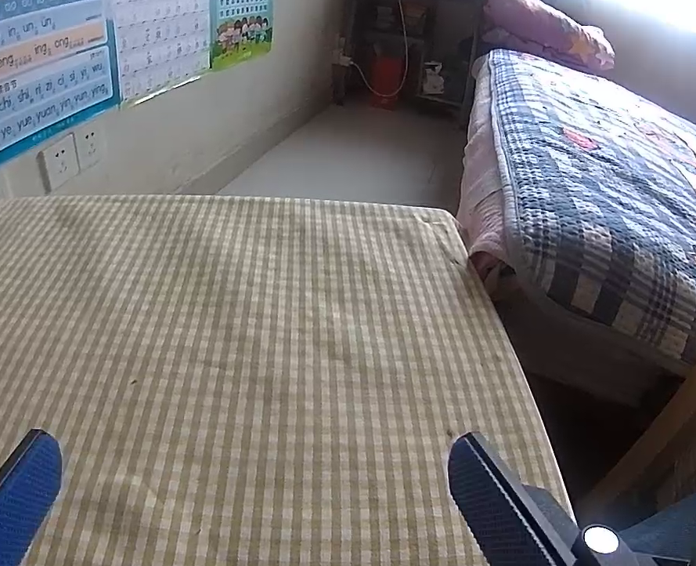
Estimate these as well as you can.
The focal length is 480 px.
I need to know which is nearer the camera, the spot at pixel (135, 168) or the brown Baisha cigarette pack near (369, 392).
No brown Baisha cigarette pack in view, so I can't say.

Please report the distance between the lens and the checked quilt near (629, 200). Measure in centimetres. A rough figure will do.
Around 55 cm.

How far away from the viewer does the spot at pixel (483, 325) sit in centimetres? A rough figure will do.
About 37 cm from the camera.

